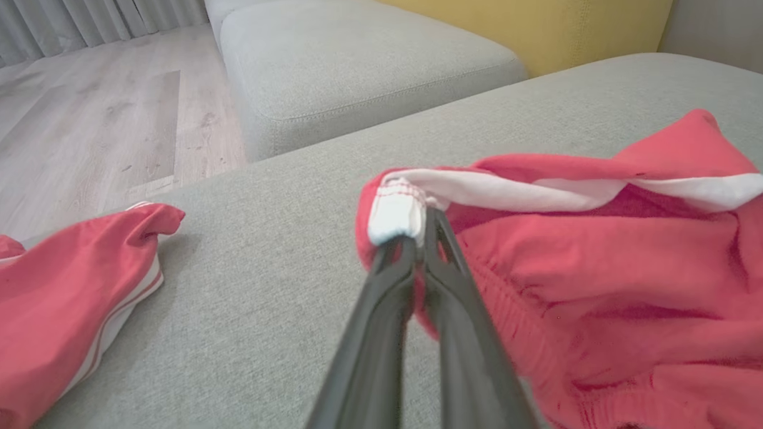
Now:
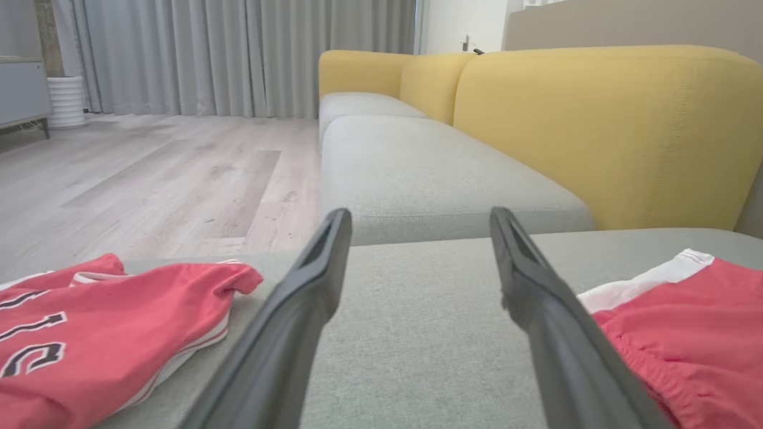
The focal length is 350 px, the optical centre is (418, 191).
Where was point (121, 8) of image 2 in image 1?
out of view
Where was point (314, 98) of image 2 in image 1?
out of view
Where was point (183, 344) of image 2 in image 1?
[112, 305]
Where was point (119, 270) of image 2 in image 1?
[18, 250]
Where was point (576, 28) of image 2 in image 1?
out of view
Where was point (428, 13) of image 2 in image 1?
out of view
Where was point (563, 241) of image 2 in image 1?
[498, 96]
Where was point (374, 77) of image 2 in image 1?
out of view
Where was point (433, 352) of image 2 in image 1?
hidden
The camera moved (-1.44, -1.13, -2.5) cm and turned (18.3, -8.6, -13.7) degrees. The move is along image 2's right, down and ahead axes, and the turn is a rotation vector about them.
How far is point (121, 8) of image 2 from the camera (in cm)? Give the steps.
Same point in image 1: out of view, so can't triangulate
Estimated depth ≈ 290.8 cm
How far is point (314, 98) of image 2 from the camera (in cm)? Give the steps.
Same point in image 1: out of view, so can't triangulate
Estimated depth ≈ 359.0 cm
